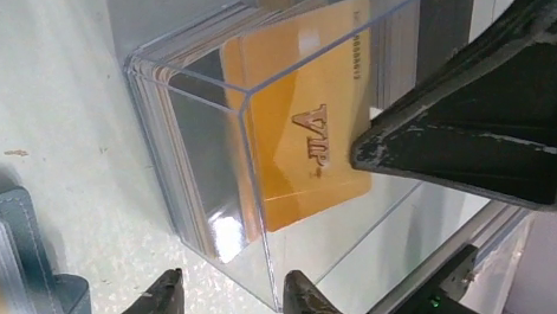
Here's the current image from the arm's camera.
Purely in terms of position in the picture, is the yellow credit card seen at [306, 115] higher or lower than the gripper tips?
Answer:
higher
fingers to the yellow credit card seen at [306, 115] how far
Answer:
~8 cm
